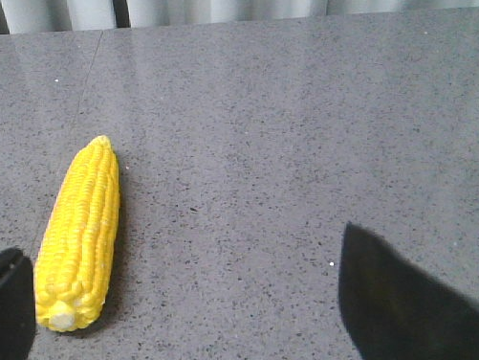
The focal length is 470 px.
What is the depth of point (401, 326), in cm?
8.9
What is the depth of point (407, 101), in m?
0.477
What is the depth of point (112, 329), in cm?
30.3
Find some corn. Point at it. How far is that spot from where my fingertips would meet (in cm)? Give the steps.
Where the fingertips would meet: at (192, 279), depth ≈ 11.7 cm
Corn: at (76, 252), depth ≈ 29.0 cm
Forward = object depth - fingertip depth = 29.0 - 11.7 = 17.3 cm
Right of the fingertips ≈ -6.7 cm
Down from the fingertips ≈ 3.1 cm
Distance = sqrt(forward^2 + right^2 + down^2) = sqrt(17.3^2 + (-6.7)^2 + 3.1^2) = 18.8 cm
